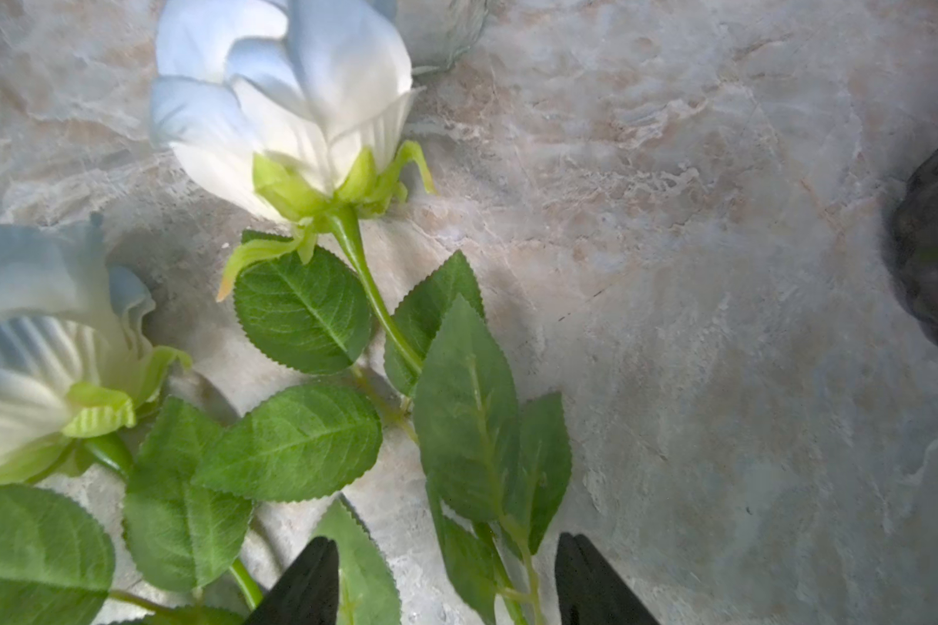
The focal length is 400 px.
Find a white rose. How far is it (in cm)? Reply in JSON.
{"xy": [285, 67], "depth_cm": 9.6}
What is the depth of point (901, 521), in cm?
14.6
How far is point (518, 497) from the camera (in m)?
0.13
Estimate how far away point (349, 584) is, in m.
0.13
